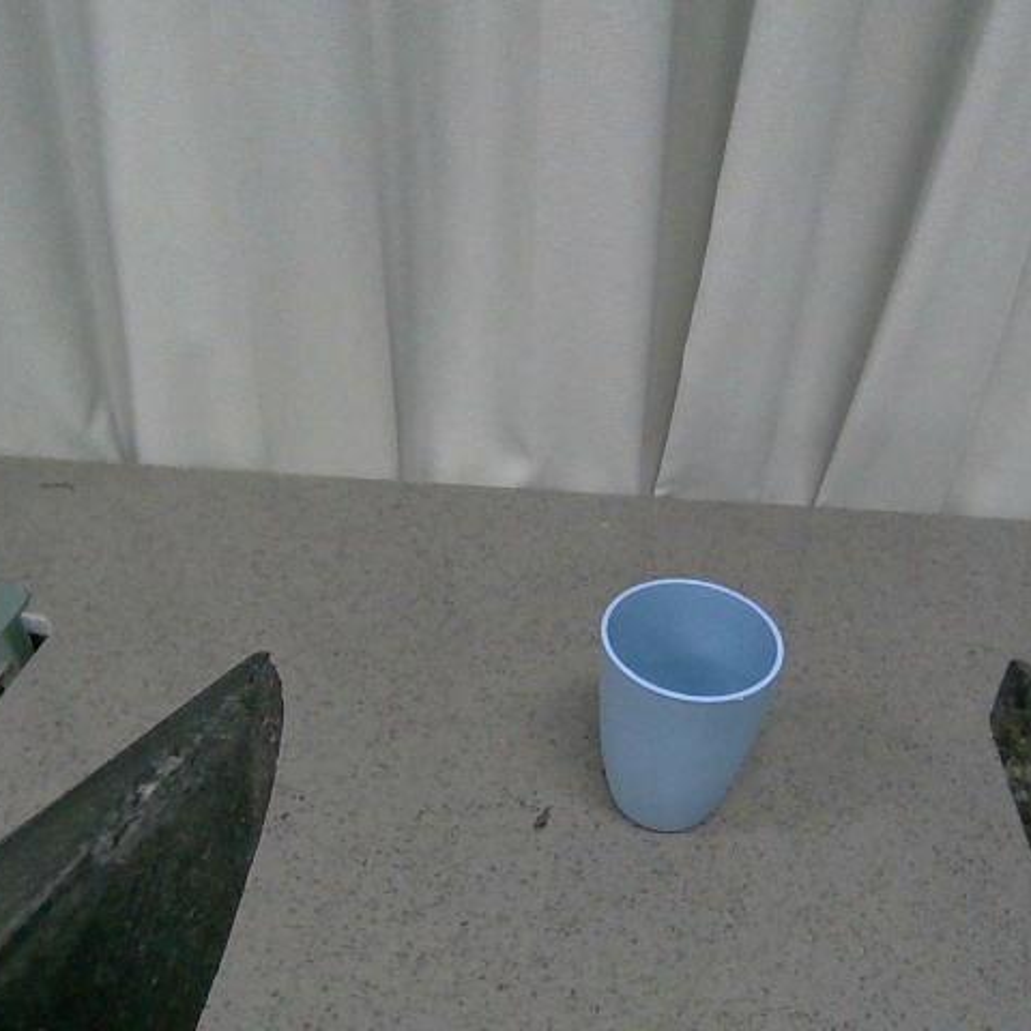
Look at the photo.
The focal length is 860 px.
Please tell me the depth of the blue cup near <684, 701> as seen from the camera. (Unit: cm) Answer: Close to 34.3 cm.
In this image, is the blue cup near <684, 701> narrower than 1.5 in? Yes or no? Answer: No.
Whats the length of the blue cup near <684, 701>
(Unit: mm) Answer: Probably 115 mm.
